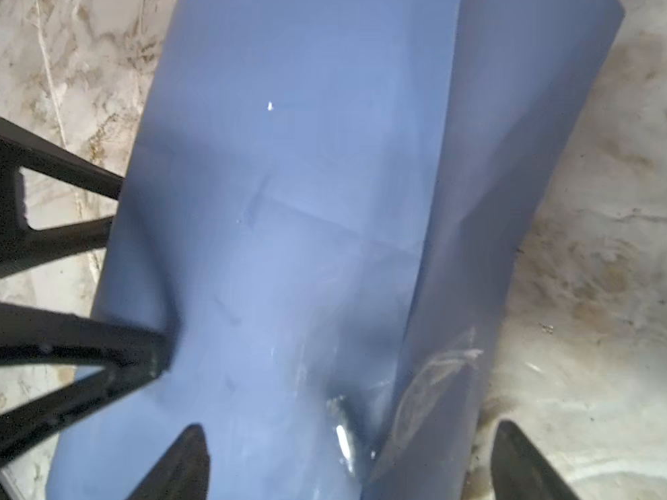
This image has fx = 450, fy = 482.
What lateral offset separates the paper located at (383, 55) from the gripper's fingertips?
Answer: 0.9cm to the right
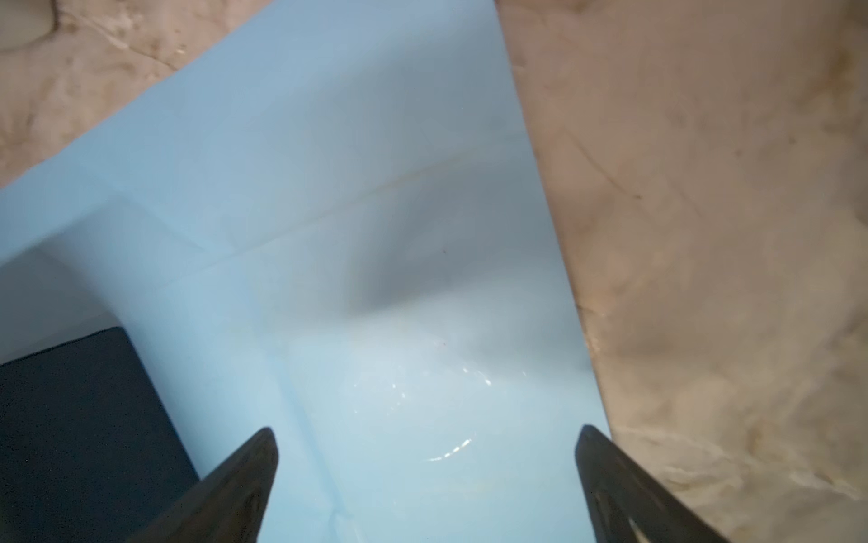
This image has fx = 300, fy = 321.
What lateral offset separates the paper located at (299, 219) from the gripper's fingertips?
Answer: 5.2cm to the left
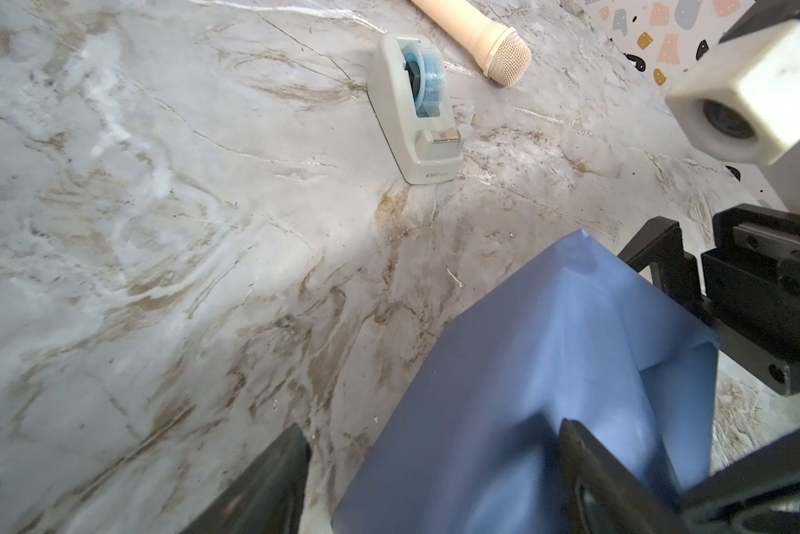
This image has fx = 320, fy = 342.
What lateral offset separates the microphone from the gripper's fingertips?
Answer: 6.7cm to the right
